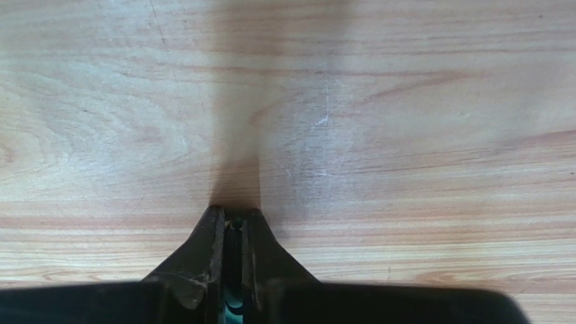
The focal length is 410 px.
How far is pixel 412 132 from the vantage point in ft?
0.39

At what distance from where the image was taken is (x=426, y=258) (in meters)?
0.18

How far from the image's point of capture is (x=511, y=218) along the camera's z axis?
15.3 cm

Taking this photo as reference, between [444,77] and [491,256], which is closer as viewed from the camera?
[444,77]

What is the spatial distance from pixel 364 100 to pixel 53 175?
0.10m

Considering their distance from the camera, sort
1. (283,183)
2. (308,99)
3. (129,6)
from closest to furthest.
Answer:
1. (129,6)
2. (308,99)
3. (283,183)

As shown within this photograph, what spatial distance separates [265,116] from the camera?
112 millimetres

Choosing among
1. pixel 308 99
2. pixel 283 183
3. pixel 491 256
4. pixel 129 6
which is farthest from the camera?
pixel 491 256

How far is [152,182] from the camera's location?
13.3 cm

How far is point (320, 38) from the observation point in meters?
0.10

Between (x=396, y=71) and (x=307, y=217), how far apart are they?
6.6 centimetres

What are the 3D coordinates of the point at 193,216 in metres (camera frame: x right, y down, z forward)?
(-0.035, 0.020, 0.149)

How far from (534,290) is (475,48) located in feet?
0.49

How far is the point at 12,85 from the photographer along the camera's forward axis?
0.10 metres

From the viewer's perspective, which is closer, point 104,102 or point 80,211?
point 104,102

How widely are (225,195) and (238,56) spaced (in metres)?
0.06

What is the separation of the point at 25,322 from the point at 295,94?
0.281 feet

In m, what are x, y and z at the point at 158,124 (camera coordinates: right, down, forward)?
(-0.037, -0.010, 0.113)

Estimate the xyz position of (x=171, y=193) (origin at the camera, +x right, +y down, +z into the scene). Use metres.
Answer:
(-0.040, 0.011, 0.138)

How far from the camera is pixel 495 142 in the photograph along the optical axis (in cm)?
12.3

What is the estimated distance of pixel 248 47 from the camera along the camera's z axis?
9.6 centimetres

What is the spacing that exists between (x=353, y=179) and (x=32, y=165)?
0.341 ft
